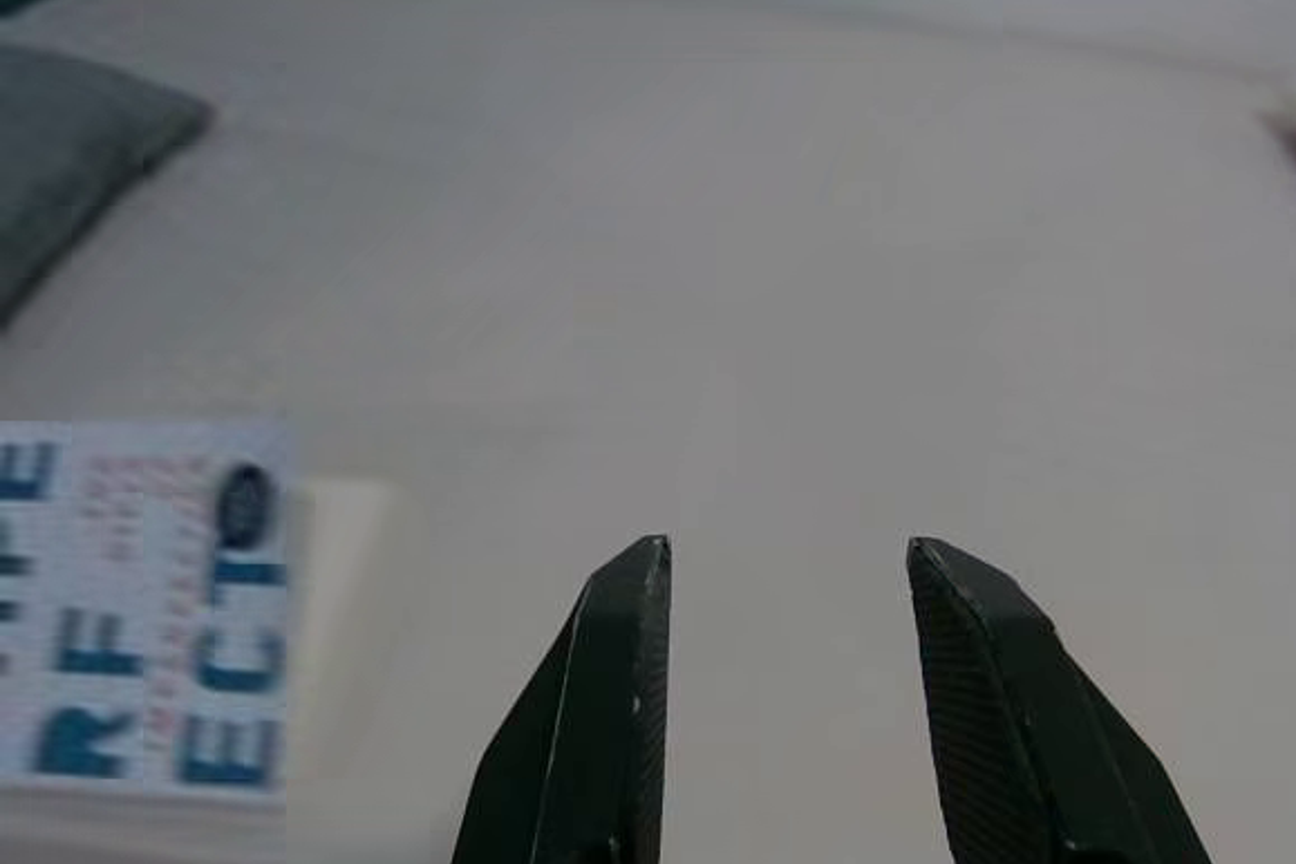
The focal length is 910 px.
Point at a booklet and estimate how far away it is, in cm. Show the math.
Location: (133, 600)
Edge pixels: (148, 421), (148, 795)
Span in the image = 795 − 421 = 374 px
Physical span ≈ 14.9 cm
Depth = focal length × physical span ÷ span in the image = 910 × 14.9 ÷ 374 = 36.3 cm
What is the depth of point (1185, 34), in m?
0.847
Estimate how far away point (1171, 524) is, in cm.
46.2
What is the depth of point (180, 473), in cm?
36.7
